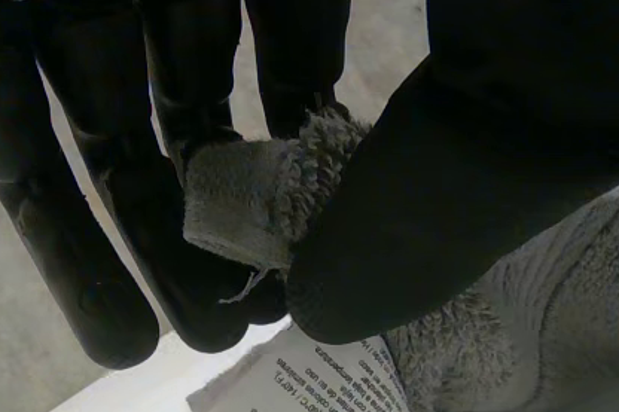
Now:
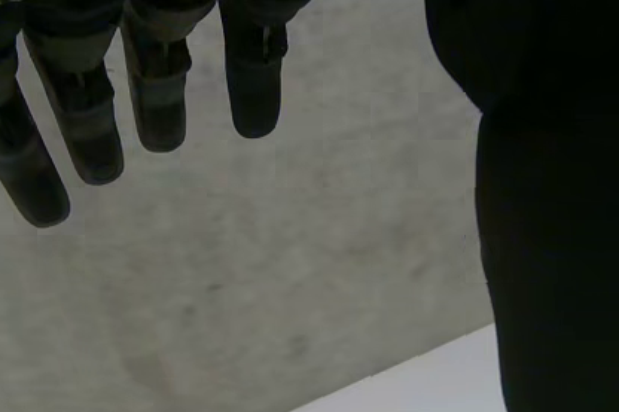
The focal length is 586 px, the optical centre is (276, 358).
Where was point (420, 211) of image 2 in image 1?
out of view
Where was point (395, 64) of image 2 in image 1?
out of view
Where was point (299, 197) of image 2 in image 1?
out of view
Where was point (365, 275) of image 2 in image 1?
out of view
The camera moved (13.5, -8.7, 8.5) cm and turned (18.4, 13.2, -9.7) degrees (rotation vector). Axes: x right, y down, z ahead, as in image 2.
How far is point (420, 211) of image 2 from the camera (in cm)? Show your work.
Match in image 1: out of view, so can't triangulate
Depth ≈ 77.9 cm
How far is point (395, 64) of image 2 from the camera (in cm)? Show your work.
Match in image 1: out of view, so can't triangulate
Depth ≈ 75.5 cm
